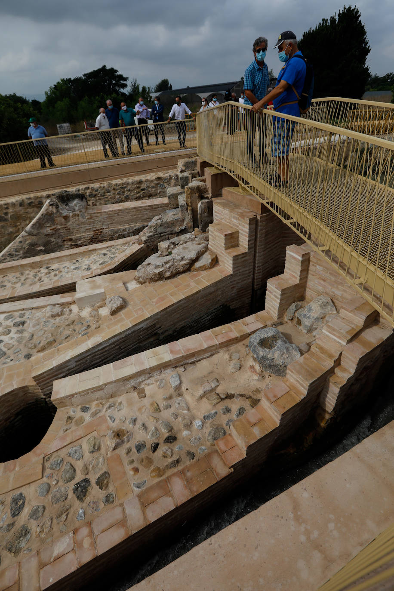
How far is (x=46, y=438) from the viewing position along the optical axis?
135 inches

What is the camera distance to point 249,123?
170 inches

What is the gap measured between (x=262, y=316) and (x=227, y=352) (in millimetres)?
834

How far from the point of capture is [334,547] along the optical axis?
85.2 inches

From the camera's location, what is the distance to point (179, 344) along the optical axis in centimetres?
402

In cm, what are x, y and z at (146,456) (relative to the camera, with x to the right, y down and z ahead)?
(-53, 172, 311)

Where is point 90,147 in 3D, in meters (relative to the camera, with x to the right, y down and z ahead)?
(-3.58, -4.99, 9.86)

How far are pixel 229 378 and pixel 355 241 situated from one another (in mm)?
2177

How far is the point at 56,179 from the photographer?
9016 mm

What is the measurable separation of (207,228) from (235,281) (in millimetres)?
2010

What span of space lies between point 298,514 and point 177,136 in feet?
35.7

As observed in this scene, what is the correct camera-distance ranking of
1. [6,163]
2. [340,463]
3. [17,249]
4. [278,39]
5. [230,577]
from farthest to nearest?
[6,163] > [17,249] > [278,39] > [340,463] > [230,577]

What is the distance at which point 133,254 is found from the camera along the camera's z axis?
7090 millimetres

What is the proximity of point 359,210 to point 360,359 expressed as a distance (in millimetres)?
1736

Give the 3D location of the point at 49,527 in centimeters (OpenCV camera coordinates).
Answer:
(-138, 217, 273)

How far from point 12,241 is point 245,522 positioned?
9.79 meters

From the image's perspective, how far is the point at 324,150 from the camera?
118 inches

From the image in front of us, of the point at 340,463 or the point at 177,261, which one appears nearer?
the point at 340,463

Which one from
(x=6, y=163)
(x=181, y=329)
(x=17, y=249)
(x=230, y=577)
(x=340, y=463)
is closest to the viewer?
(x=230, y=577)

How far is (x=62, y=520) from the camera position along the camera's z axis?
9.09ft

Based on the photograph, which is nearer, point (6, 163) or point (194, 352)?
point (194, 352)

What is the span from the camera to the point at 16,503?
289 centimetres
